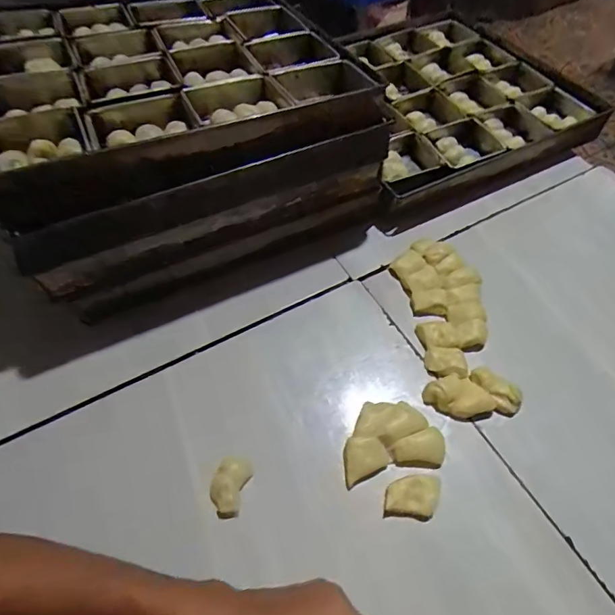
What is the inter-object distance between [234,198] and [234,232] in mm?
63

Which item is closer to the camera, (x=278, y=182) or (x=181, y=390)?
(x=278, y=182)

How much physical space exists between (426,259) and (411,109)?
0.370m

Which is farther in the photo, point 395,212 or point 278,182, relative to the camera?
point 395,212

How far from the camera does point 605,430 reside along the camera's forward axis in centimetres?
62.6

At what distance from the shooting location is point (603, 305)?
61.0cm

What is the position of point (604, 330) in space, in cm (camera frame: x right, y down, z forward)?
(43.3, 3.4, 61.3)

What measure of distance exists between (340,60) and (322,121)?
0.453ft

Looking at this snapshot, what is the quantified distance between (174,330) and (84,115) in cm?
26.5

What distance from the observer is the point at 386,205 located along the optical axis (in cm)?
63.8

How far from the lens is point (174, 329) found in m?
0.567

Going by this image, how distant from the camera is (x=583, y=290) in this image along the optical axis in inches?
24.30

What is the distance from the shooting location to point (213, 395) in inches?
26.44

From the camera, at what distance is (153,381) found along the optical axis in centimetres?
63.3

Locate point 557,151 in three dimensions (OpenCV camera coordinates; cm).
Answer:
(44.0, -27.4, 74.1)

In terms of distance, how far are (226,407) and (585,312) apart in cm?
56.3

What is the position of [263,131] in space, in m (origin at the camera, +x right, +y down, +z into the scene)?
(-0.048, -0.194, 0.471)

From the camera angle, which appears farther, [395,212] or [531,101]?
[531,101]

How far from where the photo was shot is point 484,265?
0.642 m

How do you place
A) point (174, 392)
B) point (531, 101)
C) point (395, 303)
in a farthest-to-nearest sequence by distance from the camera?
1. point (531, 101)
2. point (174, 392)
3. point (395, 303)

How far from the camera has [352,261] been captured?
642mm

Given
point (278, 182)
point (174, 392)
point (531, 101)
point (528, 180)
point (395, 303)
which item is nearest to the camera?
point (278, 182)

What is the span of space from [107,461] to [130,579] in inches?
15.59
